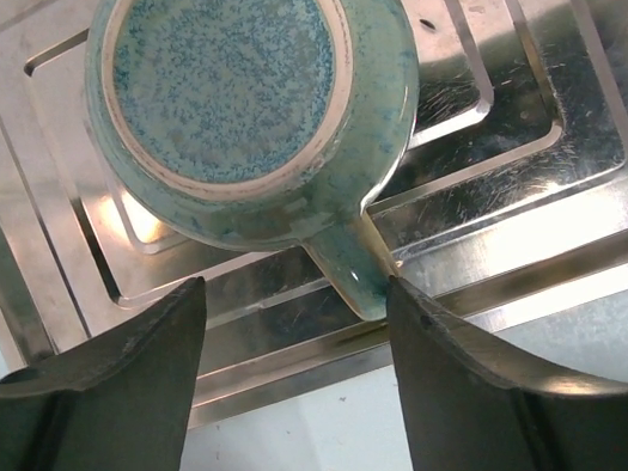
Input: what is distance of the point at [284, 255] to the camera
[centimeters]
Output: Seen from the camera, the point at [284, 255] lies at a depth of 21.6 centimeters.
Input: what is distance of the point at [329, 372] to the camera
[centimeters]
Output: Seen from the camera, the point at [329, 372] lies at a depth of 21.6 centimeters.
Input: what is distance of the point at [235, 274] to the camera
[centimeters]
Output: Seen from the camera, the point at [235, 274] lies at a depth of 22.1 centimeters.
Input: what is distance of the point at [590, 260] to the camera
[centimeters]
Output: Seen from the camera, the point at [590, 260] lies at a depth of 19.5 centimeters.
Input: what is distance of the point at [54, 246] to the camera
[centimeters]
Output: Seen from the camera, the point at [54, 246] lies at a depth of 23.4 centimeters.
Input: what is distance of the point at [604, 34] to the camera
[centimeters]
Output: Seen from the camera, the point at [604, 34] lies at a depth of 18.6 centimeters.
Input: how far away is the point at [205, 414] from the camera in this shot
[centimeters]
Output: In this image, the depth of the point at [205, 414] is roughly 22.7 centimeters.
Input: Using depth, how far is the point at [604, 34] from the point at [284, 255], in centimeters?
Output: Taking depth into account, the point at [604, 34] and the point at [284, 255] are 16.0 centimeters apart.
